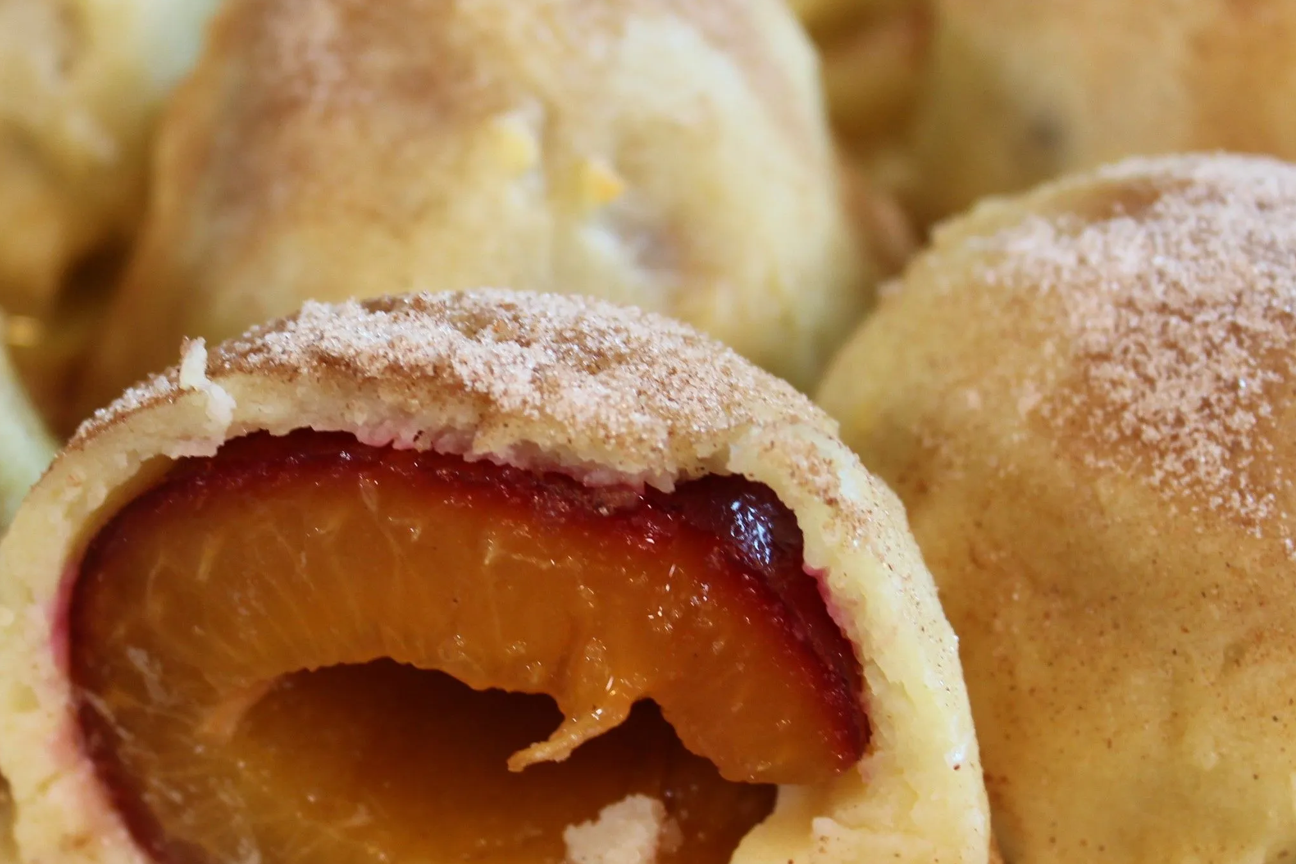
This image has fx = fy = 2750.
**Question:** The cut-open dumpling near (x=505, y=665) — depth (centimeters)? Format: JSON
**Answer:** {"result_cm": 17.3}

